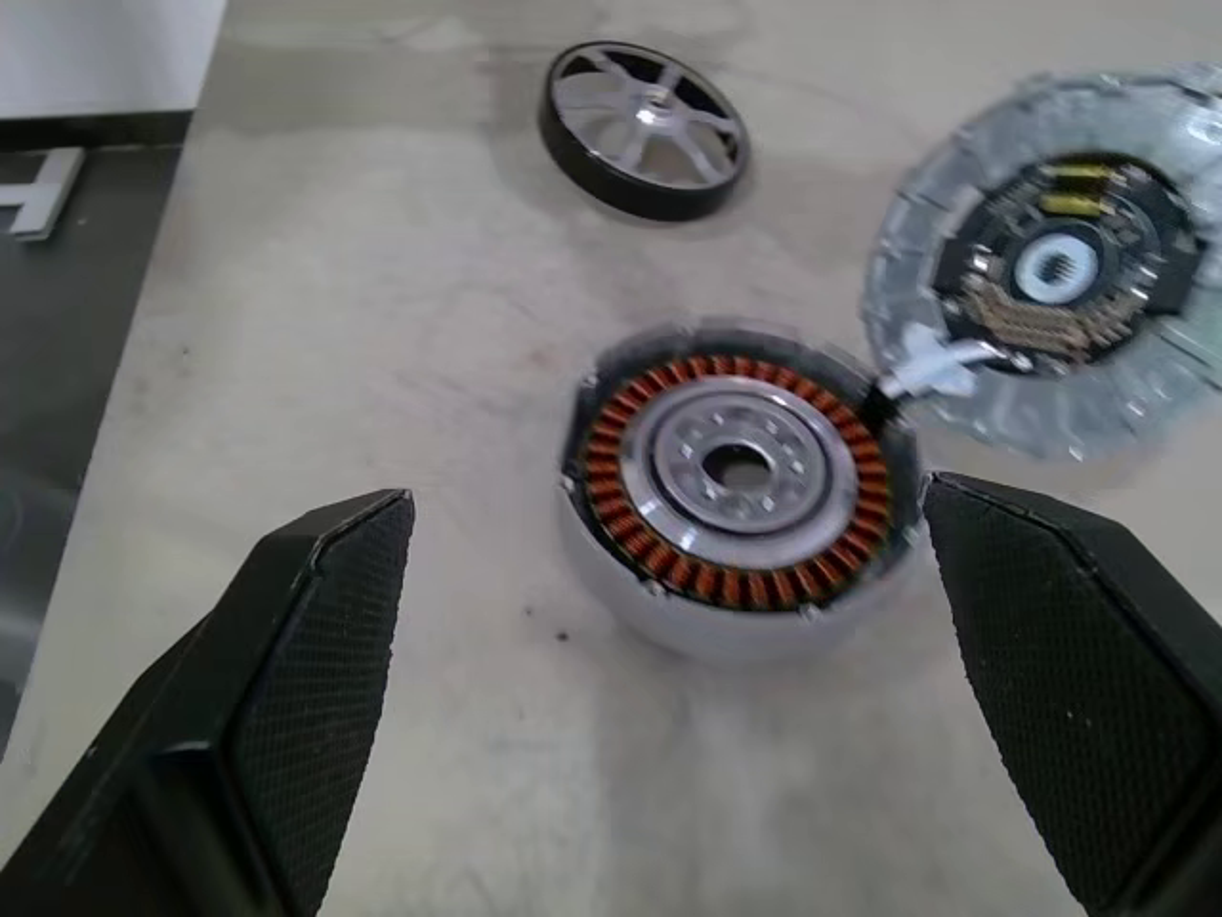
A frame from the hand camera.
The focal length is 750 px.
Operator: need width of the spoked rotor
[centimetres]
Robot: 8.3
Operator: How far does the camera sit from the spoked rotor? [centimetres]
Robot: 28.2
